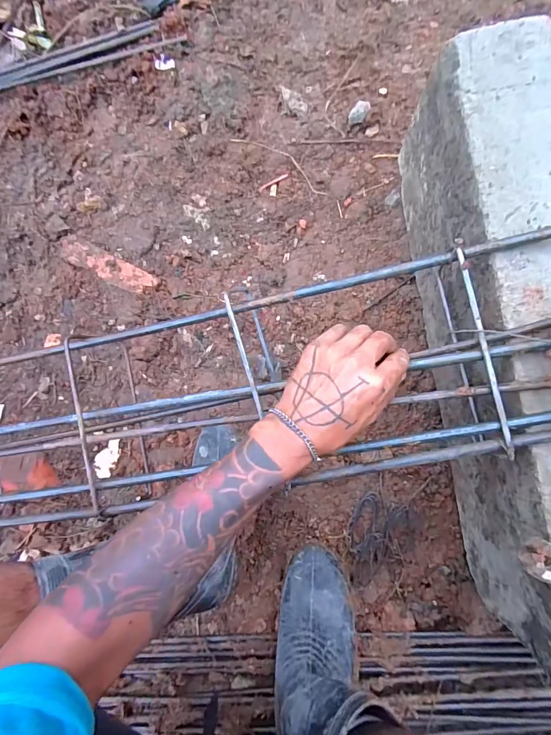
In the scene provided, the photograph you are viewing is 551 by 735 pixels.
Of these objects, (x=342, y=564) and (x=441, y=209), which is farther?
(x=342, y=564)

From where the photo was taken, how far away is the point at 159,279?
601mm

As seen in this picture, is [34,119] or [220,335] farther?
[34,119]

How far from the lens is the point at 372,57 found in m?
0.60

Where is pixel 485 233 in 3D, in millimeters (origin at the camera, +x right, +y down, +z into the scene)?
(191, -122, 355)

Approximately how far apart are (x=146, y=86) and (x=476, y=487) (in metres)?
0.78

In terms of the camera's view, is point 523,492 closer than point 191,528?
No

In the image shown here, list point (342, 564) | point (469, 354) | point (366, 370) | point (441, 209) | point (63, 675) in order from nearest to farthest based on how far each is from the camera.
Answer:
point (63, 675), point (366, 370), point (469, 354), point (441, 209), point (342, 564)

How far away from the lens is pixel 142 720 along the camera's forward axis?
51.6 centimetres

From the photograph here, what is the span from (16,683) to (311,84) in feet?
2.53

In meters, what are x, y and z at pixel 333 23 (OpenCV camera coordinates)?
(0.092, -0.544, 0.617)

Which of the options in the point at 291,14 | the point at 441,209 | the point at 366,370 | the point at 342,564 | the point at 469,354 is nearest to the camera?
the point at 366,370

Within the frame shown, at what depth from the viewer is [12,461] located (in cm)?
60.6

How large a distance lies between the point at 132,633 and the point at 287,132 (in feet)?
2.15

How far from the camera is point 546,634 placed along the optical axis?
34.6 centimetres

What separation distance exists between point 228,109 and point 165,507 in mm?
617

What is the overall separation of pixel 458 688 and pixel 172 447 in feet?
1.70

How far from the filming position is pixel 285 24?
2.058 ft

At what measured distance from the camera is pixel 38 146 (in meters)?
0.70

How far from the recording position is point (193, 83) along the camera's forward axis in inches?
24.70

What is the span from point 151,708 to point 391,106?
0.92 m

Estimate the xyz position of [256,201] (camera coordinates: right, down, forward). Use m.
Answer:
(-0.031, -0.267, 0.626)

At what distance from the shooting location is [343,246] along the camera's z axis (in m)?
0.59
